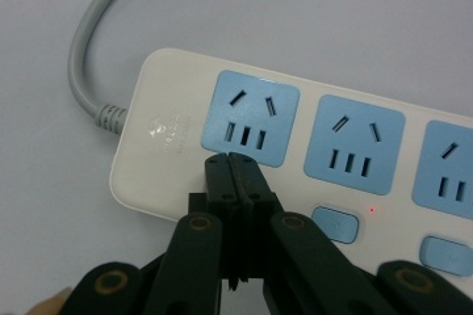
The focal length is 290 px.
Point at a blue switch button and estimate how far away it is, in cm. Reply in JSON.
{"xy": [446, 255], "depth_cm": 10.5}
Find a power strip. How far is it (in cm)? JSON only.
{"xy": [369, 159], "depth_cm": 11.1}
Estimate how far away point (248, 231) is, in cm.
7.7
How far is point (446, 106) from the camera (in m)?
0.141
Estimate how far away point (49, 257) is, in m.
0.145
